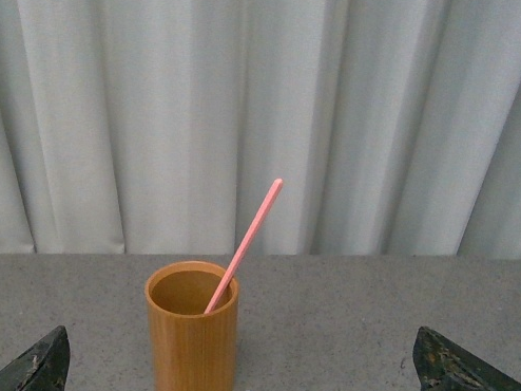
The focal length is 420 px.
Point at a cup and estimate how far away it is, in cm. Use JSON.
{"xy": [192, 340], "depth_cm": 34.8}
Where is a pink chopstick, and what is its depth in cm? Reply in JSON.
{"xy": [269, 200], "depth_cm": 35.9}
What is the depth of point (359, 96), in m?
0.579
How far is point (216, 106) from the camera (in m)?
0.539
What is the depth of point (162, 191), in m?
0.615
